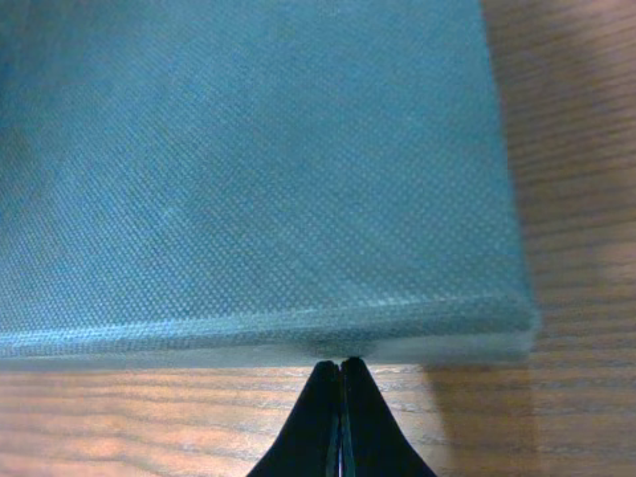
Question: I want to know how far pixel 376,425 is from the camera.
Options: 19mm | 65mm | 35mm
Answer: 65mm

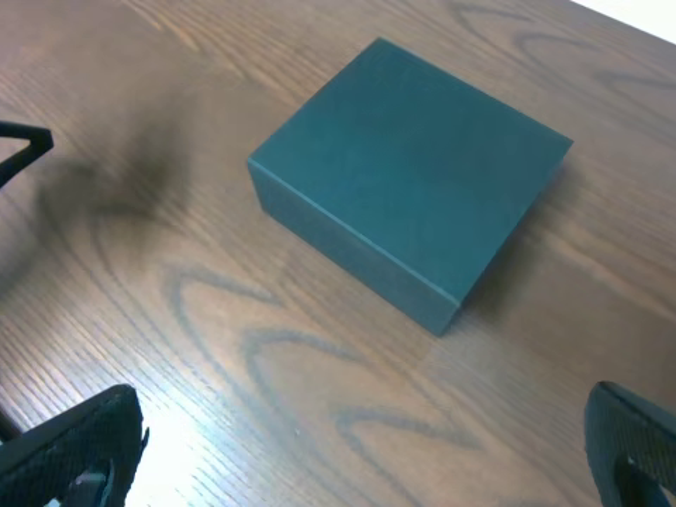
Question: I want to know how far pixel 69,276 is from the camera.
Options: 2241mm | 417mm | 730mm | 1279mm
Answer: 417mm

